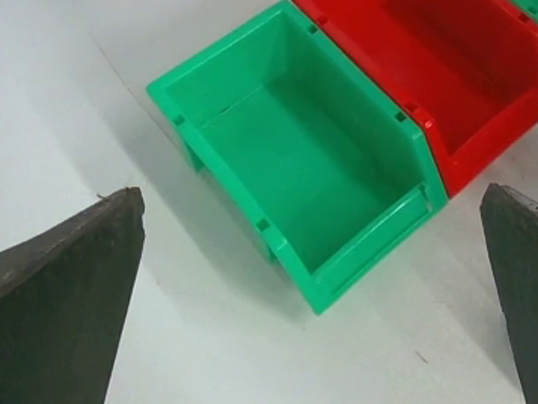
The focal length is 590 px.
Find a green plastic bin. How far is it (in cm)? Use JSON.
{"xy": [321, 162], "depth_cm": 45.5}
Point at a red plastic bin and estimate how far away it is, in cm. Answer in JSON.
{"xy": [434, 35], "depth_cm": 50.9}
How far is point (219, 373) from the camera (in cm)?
38.8
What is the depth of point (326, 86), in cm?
43.9
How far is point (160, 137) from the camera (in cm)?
46.4
